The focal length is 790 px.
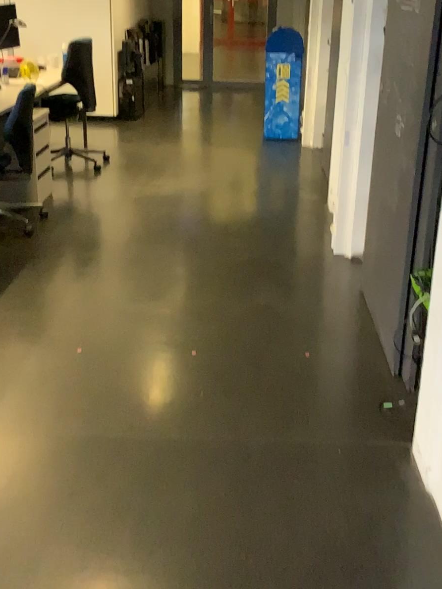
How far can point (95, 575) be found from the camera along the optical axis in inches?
86.1

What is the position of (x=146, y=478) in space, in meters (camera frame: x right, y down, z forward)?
(-0.24, 0.60, 2.61)

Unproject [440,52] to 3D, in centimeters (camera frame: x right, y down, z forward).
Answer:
(75, -82, 264)

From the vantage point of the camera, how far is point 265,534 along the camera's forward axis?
236 cm

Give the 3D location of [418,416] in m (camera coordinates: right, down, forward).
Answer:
(0.66, 0.41, 2.66)

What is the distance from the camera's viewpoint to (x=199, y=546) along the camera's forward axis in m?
2.31

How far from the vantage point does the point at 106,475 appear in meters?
2.62

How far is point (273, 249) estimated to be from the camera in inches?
189

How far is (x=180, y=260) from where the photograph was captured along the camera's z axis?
15.1 feet

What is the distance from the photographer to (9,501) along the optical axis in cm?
248

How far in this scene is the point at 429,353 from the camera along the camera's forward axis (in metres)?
2.59

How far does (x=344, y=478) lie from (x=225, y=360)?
95cm

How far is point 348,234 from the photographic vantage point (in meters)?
4.68

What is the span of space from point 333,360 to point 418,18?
1452 millimetres

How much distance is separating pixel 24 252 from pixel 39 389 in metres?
1.70
